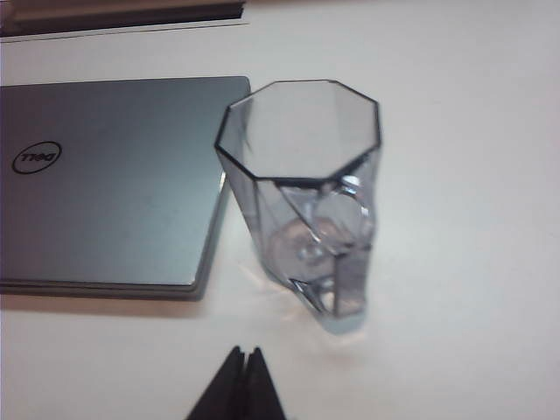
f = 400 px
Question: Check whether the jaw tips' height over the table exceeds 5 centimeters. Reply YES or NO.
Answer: YES.

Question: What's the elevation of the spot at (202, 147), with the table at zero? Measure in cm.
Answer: ~2.0 centimeters.

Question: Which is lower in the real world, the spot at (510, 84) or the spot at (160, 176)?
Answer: The spot at (510, 84).

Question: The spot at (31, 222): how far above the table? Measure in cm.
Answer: ~2.0 centimeters.

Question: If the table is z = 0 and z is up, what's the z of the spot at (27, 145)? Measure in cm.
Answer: ~2.1 centimeters.

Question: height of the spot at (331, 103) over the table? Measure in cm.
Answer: ~8.9 centimeters.

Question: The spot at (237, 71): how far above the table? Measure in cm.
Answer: ~0.0 centimeters.

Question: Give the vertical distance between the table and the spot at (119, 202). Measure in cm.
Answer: ~2.0 centimeters.

